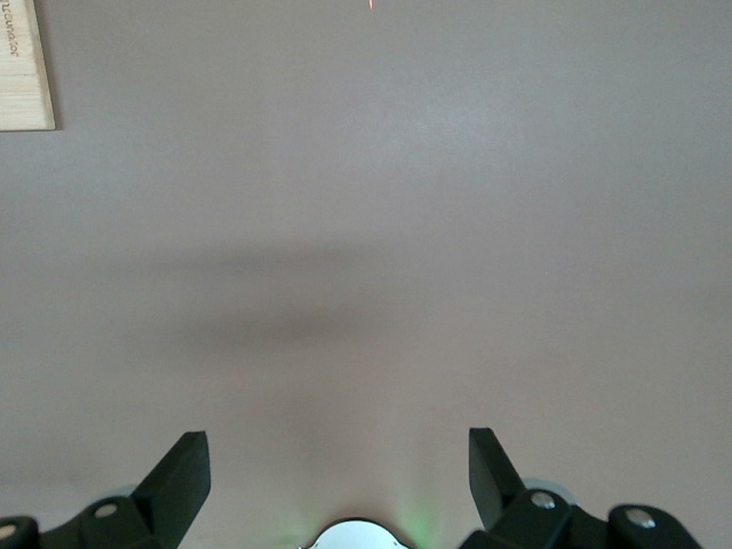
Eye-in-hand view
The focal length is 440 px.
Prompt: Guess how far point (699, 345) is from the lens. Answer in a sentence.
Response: Its depth is about 62.5 centimeters.

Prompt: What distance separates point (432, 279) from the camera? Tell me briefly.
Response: Roughly 61.0 centimeters.

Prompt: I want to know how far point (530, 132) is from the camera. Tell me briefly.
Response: About 56.5 centimeters from the camera.

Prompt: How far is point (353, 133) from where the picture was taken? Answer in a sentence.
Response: The depth is 56.9 centimeters.

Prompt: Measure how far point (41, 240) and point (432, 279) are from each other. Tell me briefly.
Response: Straight line: 54.2 centimeters.

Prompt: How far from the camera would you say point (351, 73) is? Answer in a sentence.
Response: I'd estimate 55.3 centimeters.

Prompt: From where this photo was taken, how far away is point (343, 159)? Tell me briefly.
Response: About 57.6 centimeters from the camera.

